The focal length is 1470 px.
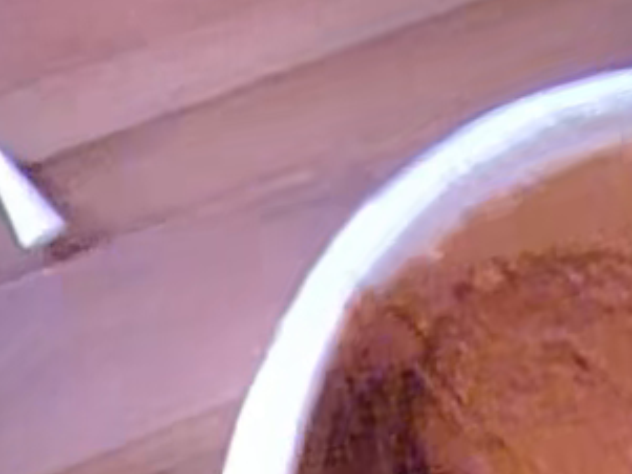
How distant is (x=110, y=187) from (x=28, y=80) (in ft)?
0.161

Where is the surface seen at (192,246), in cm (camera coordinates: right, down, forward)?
(-3.9, 0.3, 45.7)

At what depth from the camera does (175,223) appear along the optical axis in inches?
18.14

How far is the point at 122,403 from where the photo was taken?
43.9cm

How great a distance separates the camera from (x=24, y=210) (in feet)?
1.503

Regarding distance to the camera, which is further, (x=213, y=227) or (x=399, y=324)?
(x=213, y=227)

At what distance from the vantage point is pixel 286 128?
475mm

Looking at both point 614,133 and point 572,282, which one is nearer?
point 614,133

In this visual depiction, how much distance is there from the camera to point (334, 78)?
484 mm

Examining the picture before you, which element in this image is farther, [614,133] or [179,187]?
[179,187]

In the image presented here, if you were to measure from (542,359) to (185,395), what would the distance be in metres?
0.128

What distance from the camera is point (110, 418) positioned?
1.439ft

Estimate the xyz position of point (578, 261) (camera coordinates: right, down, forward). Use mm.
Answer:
(65, 6, 362)

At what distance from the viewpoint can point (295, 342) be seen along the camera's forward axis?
263mm

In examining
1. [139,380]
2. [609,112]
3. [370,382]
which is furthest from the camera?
[139,380]

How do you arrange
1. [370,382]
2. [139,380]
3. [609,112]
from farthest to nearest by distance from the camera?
[139,380] > [370,382] > [609,112]

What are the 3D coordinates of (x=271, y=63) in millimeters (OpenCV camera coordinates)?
(-15, -57, 485)

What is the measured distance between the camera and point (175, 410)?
0.438 metres

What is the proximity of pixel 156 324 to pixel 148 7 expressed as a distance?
0.115 m

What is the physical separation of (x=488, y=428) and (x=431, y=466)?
1.6 cm

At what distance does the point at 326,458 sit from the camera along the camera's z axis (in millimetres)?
344

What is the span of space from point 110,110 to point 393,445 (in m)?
0.181
